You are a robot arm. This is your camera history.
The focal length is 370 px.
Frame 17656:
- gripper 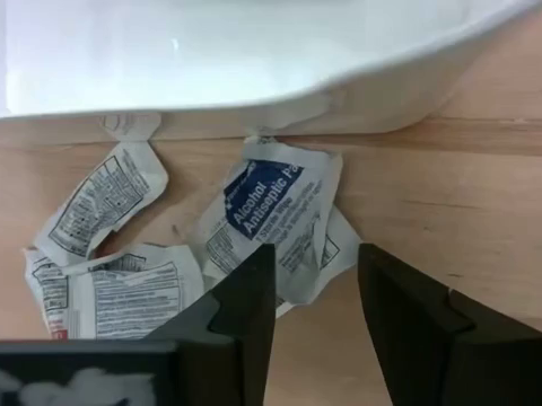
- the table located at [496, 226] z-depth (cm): 9.9
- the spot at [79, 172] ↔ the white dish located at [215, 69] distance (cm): 7.3
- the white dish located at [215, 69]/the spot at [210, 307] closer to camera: spot at [210, 307]
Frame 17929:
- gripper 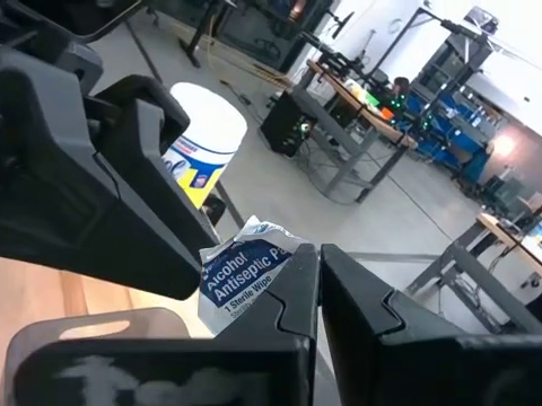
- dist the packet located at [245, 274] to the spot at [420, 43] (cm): 518.8
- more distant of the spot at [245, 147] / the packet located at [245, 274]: spot at [245, 147]
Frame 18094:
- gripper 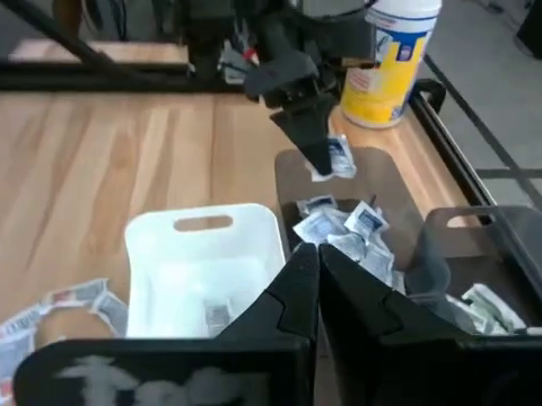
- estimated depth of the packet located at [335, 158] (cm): 35.2
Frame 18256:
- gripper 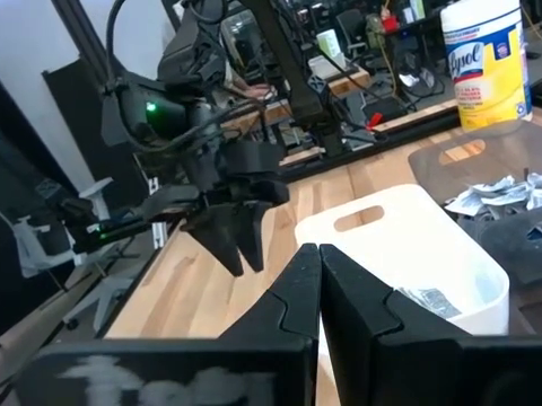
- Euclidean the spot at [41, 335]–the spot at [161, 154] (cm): 263.1
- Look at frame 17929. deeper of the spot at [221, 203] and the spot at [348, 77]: spot at [348, 77]
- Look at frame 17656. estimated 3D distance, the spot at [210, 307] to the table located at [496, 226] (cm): 8.1
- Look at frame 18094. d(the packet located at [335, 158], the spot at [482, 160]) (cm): 187.6
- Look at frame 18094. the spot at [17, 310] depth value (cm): 36.4
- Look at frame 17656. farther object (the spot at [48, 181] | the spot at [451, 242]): spot at [48, 181]
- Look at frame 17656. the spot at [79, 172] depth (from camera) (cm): 15.3
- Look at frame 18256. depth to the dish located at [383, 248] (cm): 40.2
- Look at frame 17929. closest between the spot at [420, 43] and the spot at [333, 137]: spot at [333, 137]
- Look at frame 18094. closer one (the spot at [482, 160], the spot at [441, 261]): spot at [441, 261]
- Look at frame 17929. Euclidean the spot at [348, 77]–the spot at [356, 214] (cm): 163.0
